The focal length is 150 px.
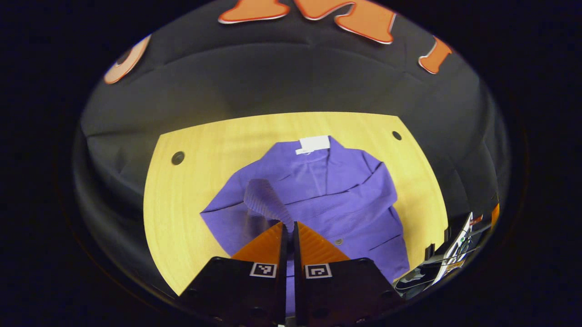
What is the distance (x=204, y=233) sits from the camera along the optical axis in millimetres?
300

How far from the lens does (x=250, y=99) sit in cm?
42.2

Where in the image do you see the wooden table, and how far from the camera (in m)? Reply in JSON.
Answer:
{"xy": [181, 204], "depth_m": 0.331}

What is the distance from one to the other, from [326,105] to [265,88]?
0.771ft

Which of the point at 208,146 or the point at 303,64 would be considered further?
the point at 208,146

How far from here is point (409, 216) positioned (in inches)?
14.28

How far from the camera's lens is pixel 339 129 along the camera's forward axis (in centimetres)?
48.6

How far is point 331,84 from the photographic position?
0.369 metres

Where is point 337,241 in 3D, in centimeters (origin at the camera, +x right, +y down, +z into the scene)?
(12.0, 22.4, 31.8)

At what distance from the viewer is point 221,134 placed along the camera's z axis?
45.6 centimetres

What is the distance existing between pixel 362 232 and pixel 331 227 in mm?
106

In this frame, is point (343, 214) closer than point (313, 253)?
No

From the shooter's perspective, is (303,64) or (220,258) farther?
(303,64)

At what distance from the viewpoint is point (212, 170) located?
394 millimetres

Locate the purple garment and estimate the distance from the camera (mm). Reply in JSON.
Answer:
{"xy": [318, 195], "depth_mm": 367}

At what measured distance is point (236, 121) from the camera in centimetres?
48.6

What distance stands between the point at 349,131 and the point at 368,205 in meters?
0.299

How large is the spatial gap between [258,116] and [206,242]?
0.500 metres

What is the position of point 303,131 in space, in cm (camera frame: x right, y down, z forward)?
(4.2, -13.1, 46.9)
